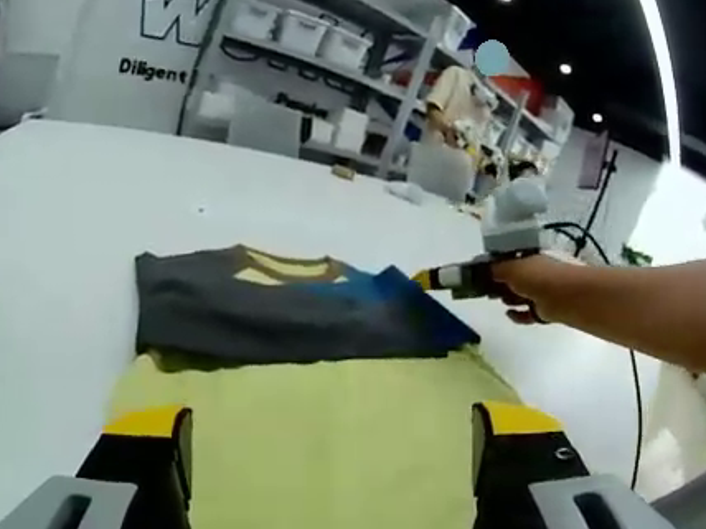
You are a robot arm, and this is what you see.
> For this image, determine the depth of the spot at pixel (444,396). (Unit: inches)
From the lens, the spot at pixel (444,396) is about 11.4 in away.
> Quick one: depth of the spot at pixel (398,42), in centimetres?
In camera coordinates, the spot at pixel (398,42) has a depth of 272.6 cm.
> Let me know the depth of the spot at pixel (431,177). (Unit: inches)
Seen from the camera, the spot at pixel (431,177) lies at a depth of 61.0 in.
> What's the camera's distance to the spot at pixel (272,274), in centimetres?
The spot at pixel (272,274) sits 37.4 cm from the camera.
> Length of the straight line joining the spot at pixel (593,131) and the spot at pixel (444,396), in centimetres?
A string stretched from the spot at pixel (593,131) to the spot at pixel (444,396) would measure 621.7 cm.
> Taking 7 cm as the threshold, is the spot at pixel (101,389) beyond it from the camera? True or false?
true
